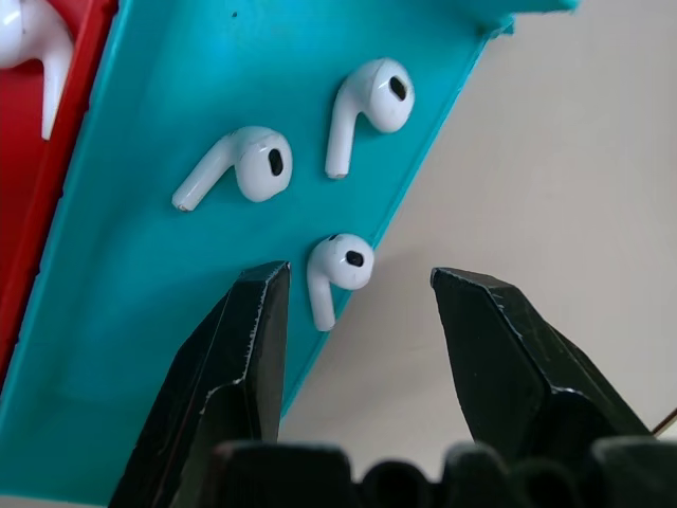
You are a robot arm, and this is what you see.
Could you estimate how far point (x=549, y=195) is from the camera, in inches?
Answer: I'd say 5.0 in.
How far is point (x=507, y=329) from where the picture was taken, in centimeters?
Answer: About 6.9 cm from the camera.
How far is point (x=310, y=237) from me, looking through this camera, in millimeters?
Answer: I'd estimate 112 mm.
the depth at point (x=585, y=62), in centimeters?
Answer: Depth: 11.5 cm.
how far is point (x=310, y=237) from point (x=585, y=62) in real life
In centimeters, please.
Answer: Around 9.0 cm, point to point.
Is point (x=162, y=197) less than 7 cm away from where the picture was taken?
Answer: no
